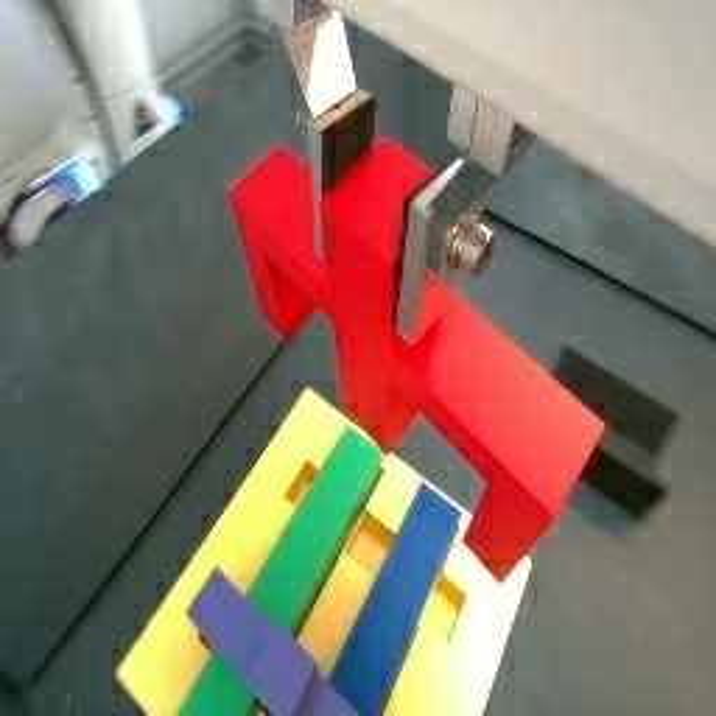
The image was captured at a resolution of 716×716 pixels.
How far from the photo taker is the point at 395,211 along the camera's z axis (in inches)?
5.31

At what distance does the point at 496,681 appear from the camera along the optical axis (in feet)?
1.182

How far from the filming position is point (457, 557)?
354mm

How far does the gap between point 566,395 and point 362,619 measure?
21.6 cm

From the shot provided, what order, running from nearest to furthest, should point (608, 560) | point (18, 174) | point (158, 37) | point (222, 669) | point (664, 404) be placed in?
point (222, 669), point (608, 560), point (664, 404), point (18, 174), point (158, 37)

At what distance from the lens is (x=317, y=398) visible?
1.386 ft

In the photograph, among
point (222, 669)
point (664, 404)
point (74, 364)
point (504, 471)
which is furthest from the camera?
point (664, 404)

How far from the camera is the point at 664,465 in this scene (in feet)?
1.470

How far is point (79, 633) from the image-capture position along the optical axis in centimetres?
37.8

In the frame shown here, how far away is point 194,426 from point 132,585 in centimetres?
12.1

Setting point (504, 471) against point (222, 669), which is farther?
point (222, 669)

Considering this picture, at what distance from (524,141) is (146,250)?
0.399 m

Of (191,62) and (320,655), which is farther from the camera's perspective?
(191,62)

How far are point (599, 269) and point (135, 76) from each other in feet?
1.978

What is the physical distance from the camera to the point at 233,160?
477 millimetres

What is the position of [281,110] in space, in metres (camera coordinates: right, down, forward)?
(-0.081, -0.221, 0.514)

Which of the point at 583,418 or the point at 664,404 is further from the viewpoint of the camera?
the point at 664,404

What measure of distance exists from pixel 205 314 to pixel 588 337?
445 mm

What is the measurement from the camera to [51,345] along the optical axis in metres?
0.369

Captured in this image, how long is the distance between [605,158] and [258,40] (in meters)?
1.041

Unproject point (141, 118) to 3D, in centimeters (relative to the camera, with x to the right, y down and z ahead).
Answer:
(-25.3, -22.1, 52.8)

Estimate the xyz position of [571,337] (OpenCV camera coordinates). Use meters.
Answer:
(0.268, -0.022, 0.526)

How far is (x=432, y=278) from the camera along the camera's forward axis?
0.421 feet
